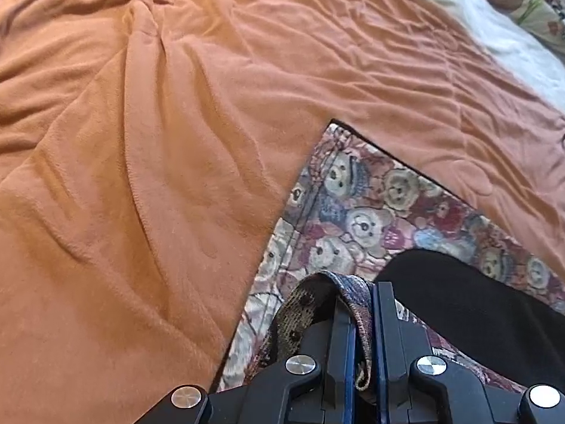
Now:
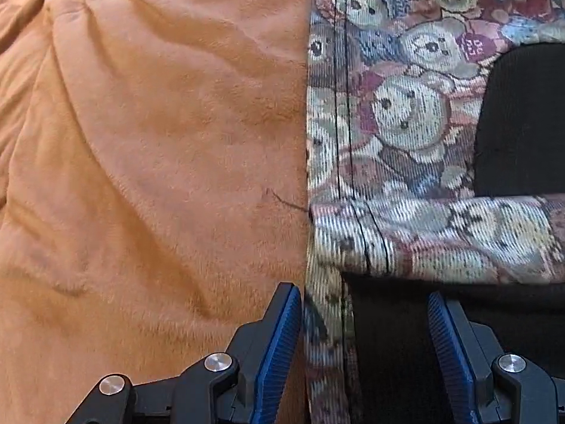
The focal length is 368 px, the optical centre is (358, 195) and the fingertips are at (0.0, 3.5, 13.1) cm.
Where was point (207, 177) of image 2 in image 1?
[196, 238]
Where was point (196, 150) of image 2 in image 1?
[195, 216]
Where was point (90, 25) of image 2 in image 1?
[159, 63]
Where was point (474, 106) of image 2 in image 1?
[370, 275]
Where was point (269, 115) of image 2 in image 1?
[248, 220]
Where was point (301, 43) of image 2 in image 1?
[288, 185]
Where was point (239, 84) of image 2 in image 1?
[240, 190]
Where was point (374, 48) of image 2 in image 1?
[329, 211]
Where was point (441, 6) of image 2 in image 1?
[385, 200]
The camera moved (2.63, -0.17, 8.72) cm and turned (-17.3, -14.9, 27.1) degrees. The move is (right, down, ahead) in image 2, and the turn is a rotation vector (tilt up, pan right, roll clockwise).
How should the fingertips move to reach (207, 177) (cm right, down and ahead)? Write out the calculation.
Match in image 1: (196, 238)
Lens distortion: large, but it mostly cancels out here
Without the rotation = (196, 238) rotated by (17.3, 14.9, -27.1) degrees = (308, 173)
Shift in x = 308 − 207 = 101 px
Pixels from centre = 308 − 358 = -50 px
Depth = (focal length × move right − pixels from centre × move ahead) ÷ shift = (368 × 2.63 − (-50) × 8.72) ÷ 101 = (967.84 − (-436)) ÷ 101 = 1403.84 ÷ 101 = 13.9 cm
Right of the camera ≈ -6.1 cm
Down from the camera ≈ -0.7 cm
Offset = (right, down, depth) − fingertips = (-6.1, -0.7, 13.9) − (0.0, 3.5, 13.1) = (-6.1, -4.2, 0.8) cm
Is that point where the fingertips would close? no
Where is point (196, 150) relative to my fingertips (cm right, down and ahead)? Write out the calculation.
Match in image 1: (195, 216)
Lens distortion: large, but it mostly cancels out here
Without the rotation = (195, 216) rotated by (17.3, 14.9, -27.1) degrees = (297, 156)
Shift in x = 297 − 196 = 101 px
Pixels from centre = 297 − 358 = -61 px
Depth = (focal length × move right − pixels from centre × move ahead) ÷ shift = (368 × 2.63 − (-61) × 8.72) ÷ 101 = (967.84 − (-531.92)) ÷ 101 = 1499.76 ÷ 101 = 14.8 cm
Right of the camera ≈ -7.1 cm
Down from the camera ≈ -2.0 cm
Offset = (right, down, depth) − fingertips = (-7.1, -2.0, 14.8) − (0.0, 3.5, 13.1) = (-7.1, -5.5, 1.7) cm
Is that point where the fingertips would close? no
